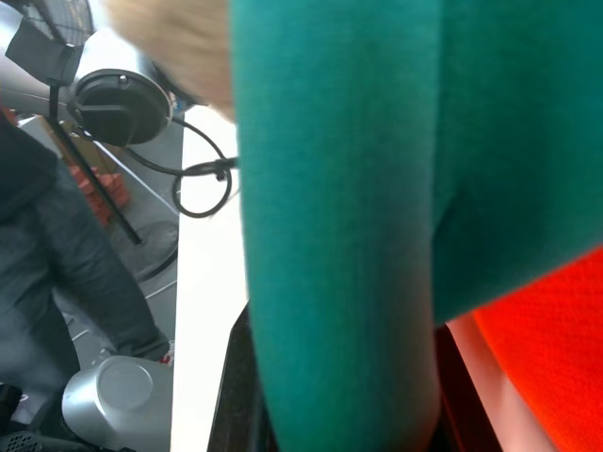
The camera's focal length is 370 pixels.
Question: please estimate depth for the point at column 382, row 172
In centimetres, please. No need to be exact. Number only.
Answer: 5

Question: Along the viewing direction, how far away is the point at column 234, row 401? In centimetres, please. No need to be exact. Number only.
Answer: 6

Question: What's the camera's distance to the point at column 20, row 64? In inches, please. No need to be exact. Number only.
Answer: 11

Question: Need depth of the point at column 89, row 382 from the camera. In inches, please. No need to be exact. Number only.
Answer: 14

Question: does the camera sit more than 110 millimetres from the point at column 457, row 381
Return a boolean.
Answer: false

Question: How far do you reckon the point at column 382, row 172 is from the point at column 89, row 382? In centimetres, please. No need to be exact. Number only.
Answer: 40

